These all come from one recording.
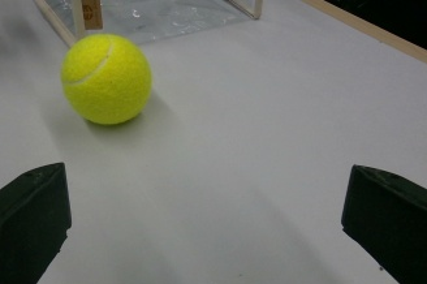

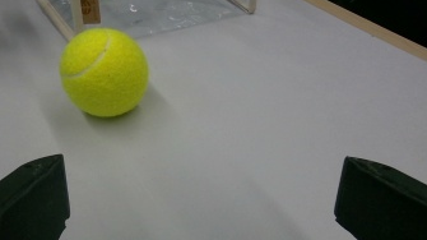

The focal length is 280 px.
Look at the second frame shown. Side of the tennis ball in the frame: left.
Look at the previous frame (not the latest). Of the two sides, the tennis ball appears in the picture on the left.
